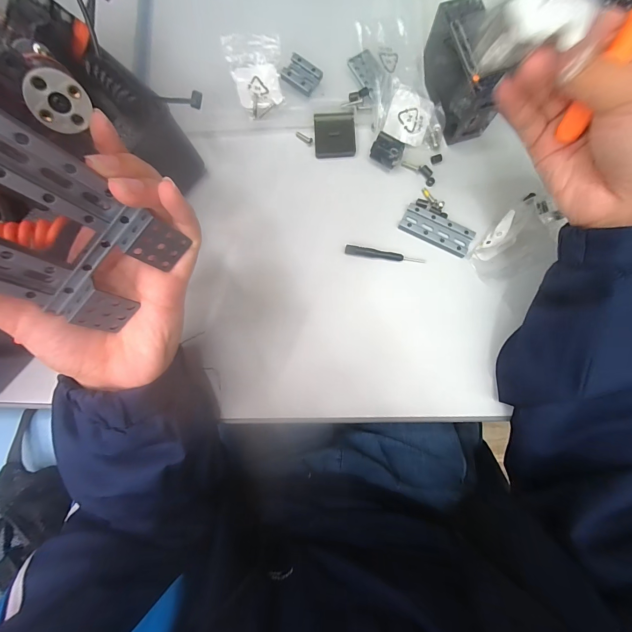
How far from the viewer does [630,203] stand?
0.174 meters

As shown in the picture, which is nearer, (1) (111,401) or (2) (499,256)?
(1) (111,401)

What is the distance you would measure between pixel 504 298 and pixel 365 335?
0.126m

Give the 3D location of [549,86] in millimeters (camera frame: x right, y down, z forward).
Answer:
(131, -129, 170)

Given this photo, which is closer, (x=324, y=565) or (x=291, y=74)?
(x=324, y=565)

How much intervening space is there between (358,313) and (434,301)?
0.226 feet

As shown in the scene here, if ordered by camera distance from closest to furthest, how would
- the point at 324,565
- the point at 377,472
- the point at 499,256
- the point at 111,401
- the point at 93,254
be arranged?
1. the point at 93,254
2. the point at 111,401
3. the point at 324,565
4. the point at 499,256
5. the point at 377,472

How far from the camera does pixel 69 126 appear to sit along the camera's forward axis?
5.46 inches

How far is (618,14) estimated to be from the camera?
0.157m

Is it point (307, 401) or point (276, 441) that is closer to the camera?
point (307, 401)

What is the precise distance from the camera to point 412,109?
0.272 meters

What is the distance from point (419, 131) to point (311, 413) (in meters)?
0.274

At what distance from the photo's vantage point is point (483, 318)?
0.881 feet

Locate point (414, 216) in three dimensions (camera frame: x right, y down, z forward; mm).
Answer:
(90, -91, 276)

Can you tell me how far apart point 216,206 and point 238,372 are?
154mm

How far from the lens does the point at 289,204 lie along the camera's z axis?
28.4 cm

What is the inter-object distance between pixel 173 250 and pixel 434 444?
379 mm

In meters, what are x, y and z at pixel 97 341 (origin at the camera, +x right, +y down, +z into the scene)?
(-0.123, 0.014, 0.171)

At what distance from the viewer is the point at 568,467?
22.3cm

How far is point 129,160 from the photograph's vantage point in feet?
0.489

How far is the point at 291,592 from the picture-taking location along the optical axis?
0.210m

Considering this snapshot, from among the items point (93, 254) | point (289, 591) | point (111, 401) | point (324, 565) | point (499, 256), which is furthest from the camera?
point (499, 256)

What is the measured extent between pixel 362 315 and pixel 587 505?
0.206 m
